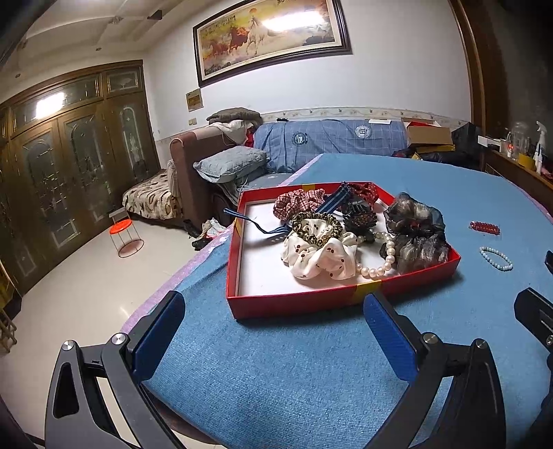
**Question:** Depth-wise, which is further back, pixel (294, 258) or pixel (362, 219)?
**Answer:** pixel (362, 219)

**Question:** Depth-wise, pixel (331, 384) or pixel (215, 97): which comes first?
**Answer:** pixel (331, 384)

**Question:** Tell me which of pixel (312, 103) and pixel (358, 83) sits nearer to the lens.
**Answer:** pixel (358, 83)

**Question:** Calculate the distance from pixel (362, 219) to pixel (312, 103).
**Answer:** 2.03m

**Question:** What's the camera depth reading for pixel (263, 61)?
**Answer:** 1.76m

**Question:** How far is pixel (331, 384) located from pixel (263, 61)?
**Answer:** 2.55m

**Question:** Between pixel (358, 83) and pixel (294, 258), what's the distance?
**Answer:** 2.06m

